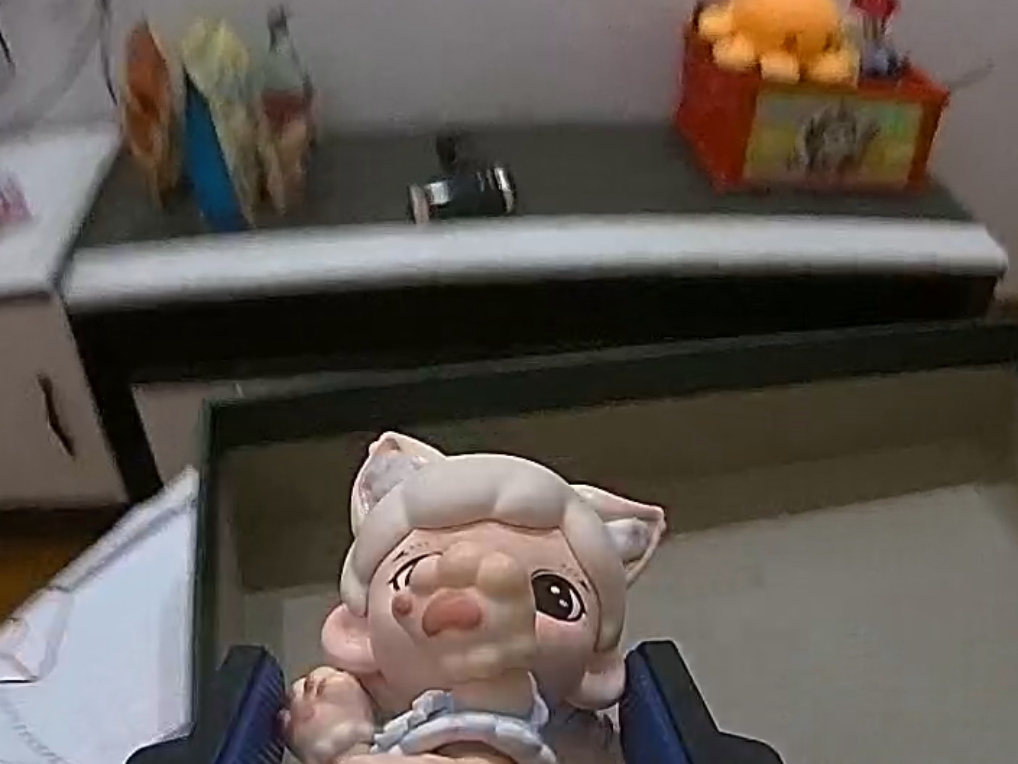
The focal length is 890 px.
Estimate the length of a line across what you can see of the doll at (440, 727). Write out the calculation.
Real size ≈ 4.1 cm
Endpoints: (288, 735), (610, 720)
Size in pixels = √((610 − 288)² + (735 − 720)²) = 322 px
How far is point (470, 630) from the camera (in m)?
0.09
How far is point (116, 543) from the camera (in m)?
0.24
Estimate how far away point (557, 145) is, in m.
0.99
